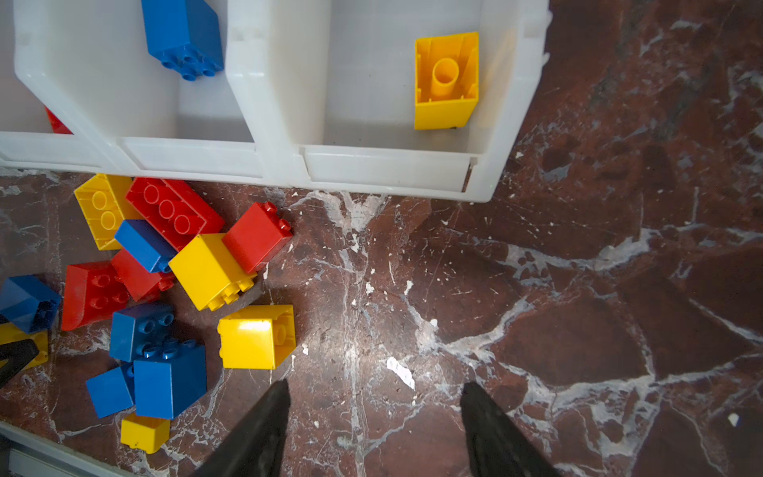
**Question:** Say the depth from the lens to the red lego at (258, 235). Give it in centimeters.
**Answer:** 19.1cm

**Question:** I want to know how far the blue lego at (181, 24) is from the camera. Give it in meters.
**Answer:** 0.170m

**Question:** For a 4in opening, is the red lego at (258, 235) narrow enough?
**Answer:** Yes

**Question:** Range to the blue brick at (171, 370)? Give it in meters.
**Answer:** 0.191m

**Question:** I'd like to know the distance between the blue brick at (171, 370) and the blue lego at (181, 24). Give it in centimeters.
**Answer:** 21.7cm

